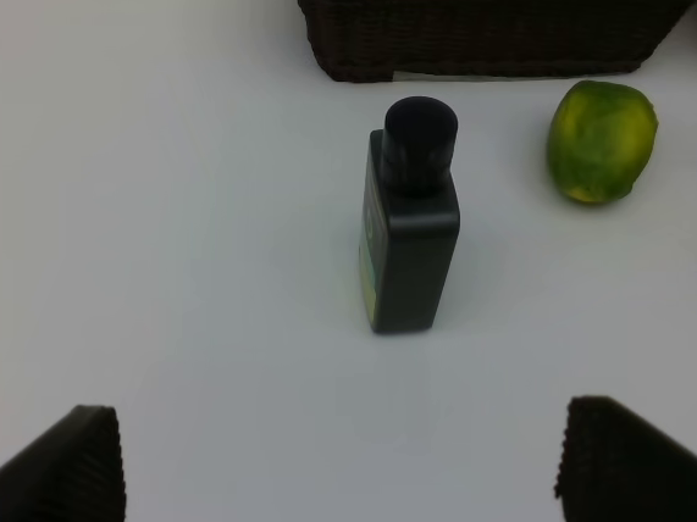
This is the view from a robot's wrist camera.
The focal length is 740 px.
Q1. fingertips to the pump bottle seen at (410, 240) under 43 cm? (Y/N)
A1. Y

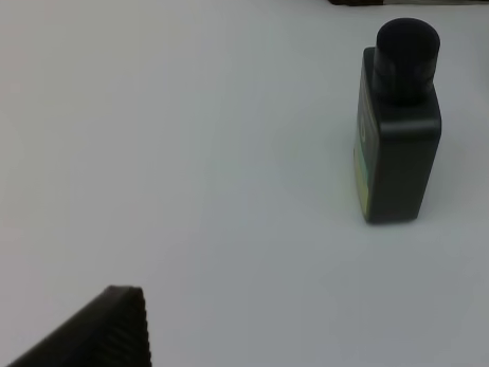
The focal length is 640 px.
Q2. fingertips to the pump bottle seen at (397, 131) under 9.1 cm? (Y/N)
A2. N

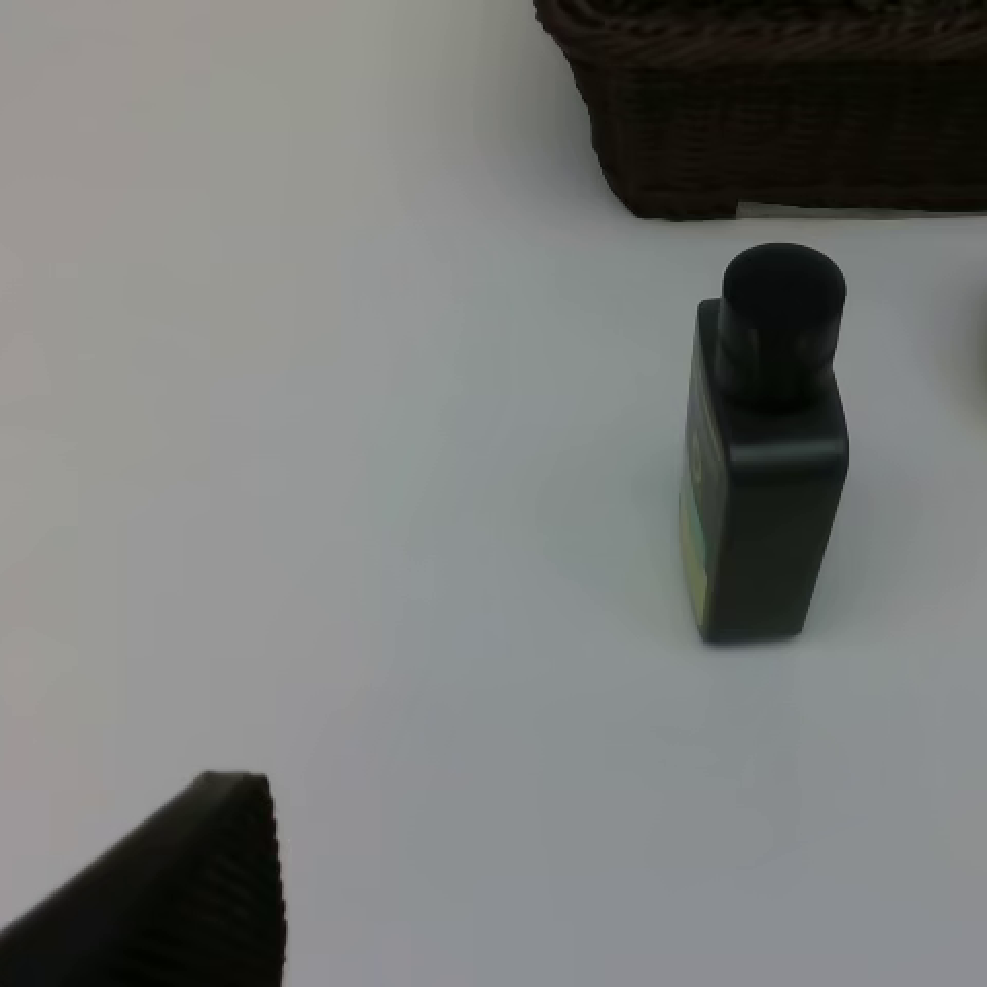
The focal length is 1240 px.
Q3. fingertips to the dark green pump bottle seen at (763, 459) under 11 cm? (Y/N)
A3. N

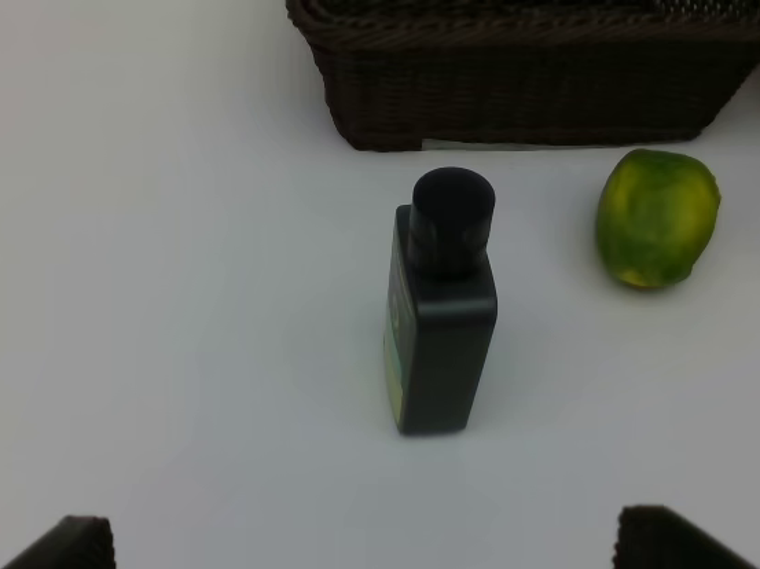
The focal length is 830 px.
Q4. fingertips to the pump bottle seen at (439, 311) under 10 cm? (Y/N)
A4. N

